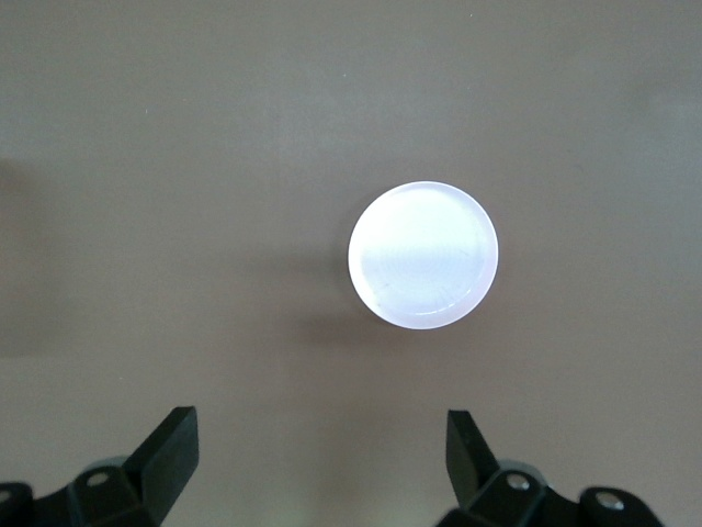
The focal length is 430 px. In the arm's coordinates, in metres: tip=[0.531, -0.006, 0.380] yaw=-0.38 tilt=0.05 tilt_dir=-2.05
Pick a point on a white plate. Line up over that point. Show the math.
White plate: pixel (422, 246)
Going straight down, the gripper lands at: (343, 262)
Error right in the image ≈ 0.099 m
Error up in the image ≈ 0.019 m
Image right, in the arm's axes = (cos(yaw), sin(yaw)) = (cos(-0.38), sin(-0.38)) = (0.929, -0.371)
Image up, in the arm's axes = (-sin(yaw), cos(yaw)) = (0.371, 0.929)
Move = error right · image right + error up · image up = 0.099 · (0.929, -0.371) + 0.019 · (0.371, 0.929) = (0.099, -0.019) m
Target = tip + move = (0.531, -0.006) + (0.099, -0.019) = (0.630, -0.025) m
Length of the move = √(0.099² + (-0.019)²) = 0.101 m
Lined up to begin with (within 0.02 m)? 0.101 ≥ 0.02, so no
